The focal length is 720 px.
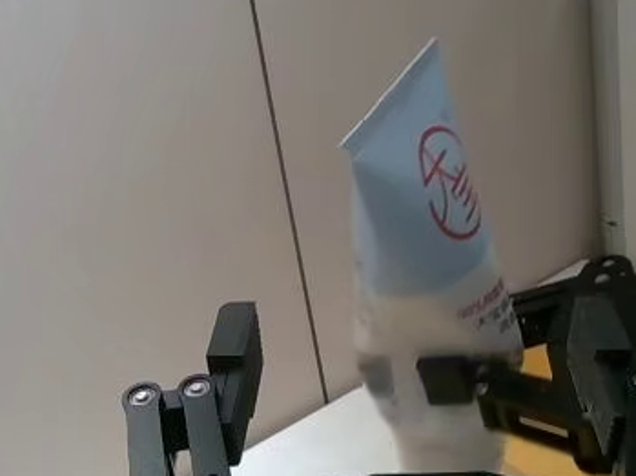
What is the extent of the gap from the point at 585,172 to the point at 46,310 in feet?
2.154

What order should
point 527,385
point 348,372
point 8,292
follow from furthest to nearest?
point 348,372, point 8,292, point 527,385

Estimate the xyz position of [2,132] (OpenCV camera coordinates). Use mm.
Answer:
(-205, -69, 490)

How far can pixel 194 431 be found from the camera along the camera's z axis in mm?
152

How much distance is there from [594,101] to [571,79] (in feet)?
0.181

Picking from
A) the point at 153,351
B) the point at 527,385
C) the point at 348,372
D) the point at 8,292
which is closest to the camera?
the point at 527,385

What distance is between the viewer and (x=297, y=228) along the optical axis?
0.665m

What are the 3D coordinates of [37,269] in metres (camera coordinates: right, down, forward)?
(-0.197, 0.022, 0.527)

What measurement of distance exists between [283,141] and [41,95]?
203 mm

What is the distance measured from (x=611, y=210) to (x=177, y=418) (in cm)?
84.0

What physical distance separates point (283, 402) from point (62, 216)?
289mm

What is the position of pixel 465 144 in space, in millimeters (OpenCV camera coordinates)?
(155, -97, 739)

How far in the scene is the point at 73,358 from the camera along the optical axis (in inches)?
21.90

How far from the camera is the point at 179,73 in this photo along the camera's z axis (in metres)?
0.552

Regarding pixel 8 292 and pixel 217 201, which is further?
pixel 217 201

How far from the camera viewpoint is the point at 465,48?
707 mm

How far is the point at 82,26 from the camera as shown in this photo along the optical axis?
50.0 centimetres

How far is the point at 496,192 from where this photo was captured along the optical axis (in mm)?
786

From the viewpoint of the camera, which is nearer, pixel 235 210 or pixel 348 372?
pixel 235 210

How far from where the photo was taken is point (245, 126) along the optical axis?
0.609m

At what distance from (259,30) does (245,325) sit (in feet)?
1.455

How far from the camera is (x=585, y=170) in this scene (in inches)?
34.95

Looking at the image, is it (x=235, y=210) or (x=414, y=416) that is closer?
(x=414, y=416)
